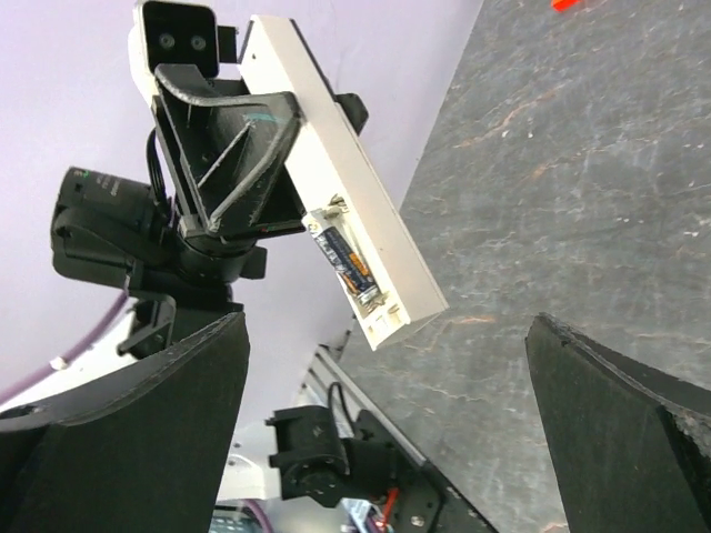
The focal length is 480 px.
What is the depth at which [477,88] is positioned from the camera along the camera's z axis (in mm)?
669

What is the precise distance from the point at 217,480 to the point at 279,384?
0.73 metres

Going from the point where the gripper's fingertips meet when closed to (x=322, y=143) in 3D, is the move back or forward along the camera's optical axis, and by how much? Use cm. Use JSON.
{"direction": "forward", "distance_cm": 4.0}

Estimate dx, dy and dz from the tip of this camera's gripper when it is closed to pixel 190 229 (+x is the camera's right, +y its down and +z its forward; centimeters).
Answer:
(-9.1, -3.5, 9.3)

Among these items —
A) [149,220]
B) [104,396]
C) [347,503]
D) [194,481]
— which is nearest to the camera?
[104,396]

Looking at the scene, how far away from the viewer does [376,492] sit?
0.52 m

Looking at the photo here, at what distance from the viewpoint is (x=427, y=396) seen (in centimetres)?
54.4

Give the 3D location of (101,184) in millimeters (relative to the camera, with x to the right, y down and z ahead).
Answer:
(-155, -50, 307)

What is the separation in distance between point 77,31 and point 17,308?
1.181ft

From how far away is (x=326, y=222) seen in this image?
18.9 centimetres

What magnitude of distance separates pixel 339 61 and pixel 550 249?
1.551 ft

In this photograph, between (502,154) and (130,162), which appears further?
(130,162)

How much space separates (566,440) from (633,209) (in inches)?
13.57

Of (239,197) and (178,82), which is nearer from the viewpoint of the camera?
(239,197)

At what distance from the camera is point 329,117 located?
7.80 inches

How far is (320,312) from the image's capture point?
82.5 cm

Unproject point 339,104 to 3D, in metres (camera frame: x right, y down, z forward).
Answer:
(-0.006, -0.069, 0.206)

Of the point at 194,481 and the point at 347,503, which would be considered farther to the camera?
the point at 347,503

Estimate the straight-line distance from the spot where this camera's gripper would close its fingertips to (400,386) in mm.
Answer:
468

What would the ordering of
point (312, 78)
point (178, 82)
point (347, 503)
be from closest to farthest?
point (312, 78) → point (178, 82) → point (347, 503)

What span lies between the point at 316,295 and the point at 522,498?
49.1cm

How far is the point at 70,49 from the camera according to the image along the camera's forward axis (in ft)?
2.04

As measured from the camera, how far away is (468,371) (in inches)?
19.66

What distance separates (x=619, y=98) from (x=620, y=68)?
0.04m

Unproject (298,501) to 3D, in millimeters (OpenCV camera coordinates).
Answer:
(-83, 347, 714)

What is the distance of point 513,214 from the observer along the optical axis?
1.701 ft

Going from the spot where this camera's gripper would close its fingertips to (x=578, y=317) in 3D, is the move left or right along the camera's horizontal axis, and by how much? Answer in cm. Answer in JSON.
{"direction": "right", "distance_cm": 18.4}
